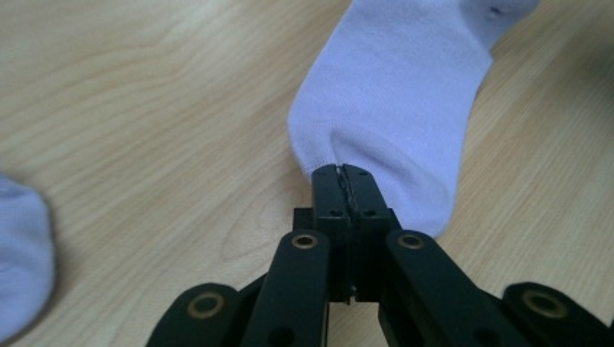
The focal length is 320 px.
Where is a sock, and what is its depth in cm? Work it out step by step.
Pixel: (26, 249)
Edges: (26, 187), (26, 324)
Size in the image = 324 - 187 = 137 px
Physical size ≈ 5.2 cm
Depth = focal length × physical size / size in the image = 320 × 5.2 / 137 = 12.1 cm
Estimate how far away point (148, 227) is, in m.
0.128
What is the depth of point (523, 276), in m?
0.136
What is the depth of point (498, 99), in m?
0.182
